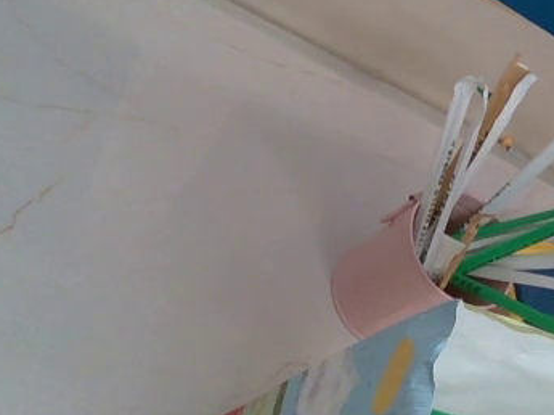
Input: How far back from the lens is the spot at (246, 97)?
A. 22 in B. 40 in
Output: A.
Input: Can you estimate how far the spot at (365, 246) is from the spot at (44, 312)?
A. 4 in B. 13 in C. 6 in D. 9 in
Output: D.
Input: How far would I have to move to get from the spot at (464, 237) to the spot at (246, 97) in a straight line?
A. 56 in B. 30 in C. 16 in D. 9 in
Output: D.
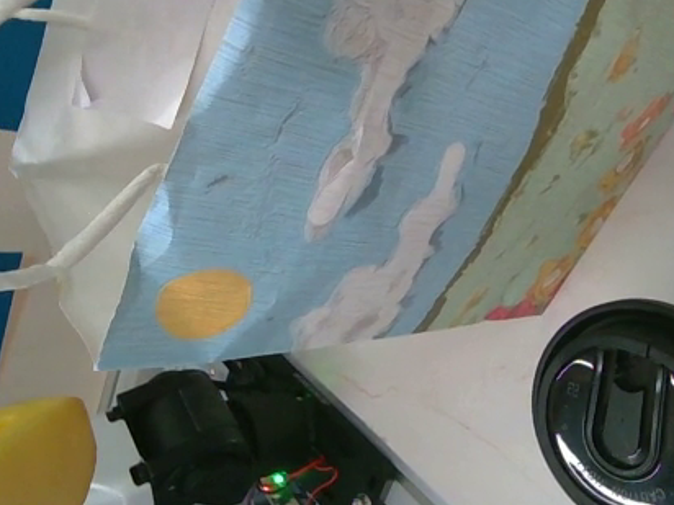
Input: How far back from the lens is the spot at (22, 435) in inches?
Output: 3 in
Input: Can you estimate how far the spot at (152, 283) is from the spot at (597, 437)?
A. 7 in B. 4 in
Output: A.
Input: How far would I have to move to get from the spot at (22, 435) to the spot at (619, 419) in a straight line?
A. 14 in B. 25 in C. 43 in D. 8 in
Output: D.
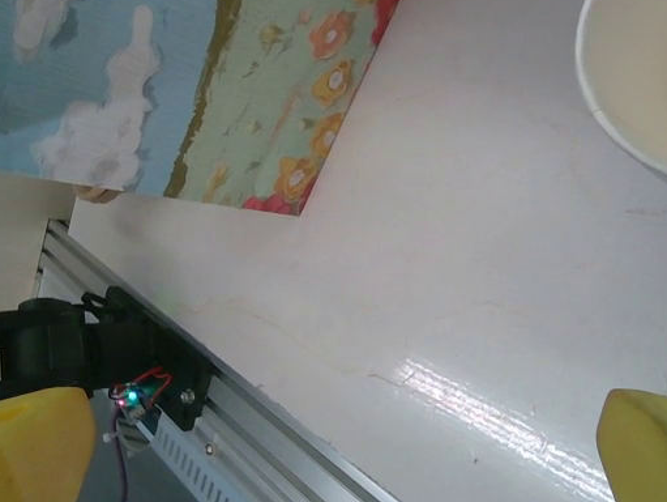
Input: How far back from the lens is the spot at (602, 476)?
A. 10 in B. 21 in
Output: A.
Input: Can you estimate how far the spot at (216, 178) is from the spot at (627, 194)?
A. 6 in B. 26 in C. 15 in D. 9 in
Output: D.
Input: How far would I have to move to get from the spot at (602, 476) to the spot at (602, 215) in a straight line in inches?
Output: 5 in
